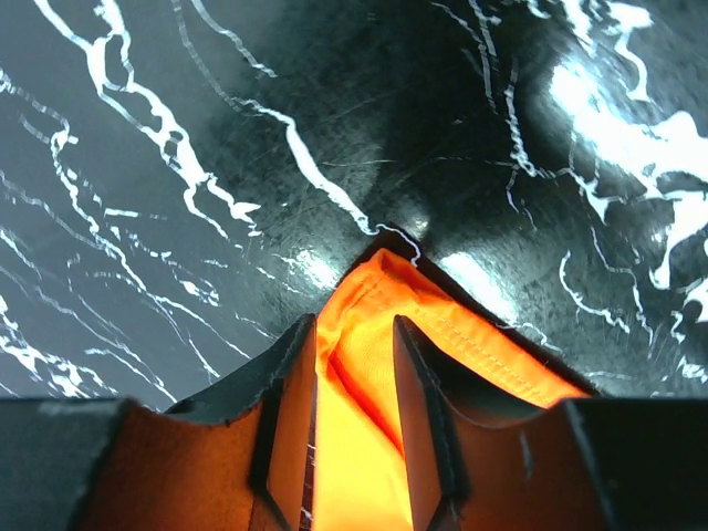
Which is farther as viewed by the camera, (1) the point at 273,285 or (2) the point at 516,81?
(1) the point at 273,285

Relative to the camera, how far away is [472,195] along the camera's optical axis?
143 mm

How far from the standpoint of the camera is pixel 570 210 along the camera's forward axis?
0.450ft

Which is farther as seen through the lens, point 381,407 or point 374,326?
point 381,407

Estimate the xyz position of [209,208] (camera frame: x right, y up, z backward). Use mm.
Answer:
(-61, 25, -176)

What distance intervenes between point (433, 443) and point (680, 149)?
11.0 centimetres

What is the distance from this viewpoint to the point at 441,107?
0.131m

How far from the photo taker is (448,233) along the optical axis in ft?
0.503

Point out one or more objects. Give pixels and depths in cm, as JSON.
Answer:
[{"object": "orange t-shirt", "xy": [376, 288], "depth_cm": 16.2}]

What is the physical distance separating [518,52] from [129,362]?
252 mm

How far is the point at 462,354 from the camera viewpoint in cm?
17.3

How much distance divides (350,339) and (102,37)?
14.3 centimetres

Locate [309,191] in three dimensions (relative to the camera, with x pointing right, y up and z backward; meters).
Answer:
(-0.018, 0.029, -0.159)

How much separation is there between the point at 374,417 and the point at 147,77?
0.167 meters

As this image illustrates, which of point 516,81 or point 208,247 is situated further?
point 208,247

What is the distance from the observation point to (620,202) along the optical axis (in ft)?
0.433

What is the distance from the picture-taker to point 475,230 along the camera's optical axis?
0.492ft

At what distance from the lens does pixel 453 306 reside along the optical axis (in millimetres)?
163
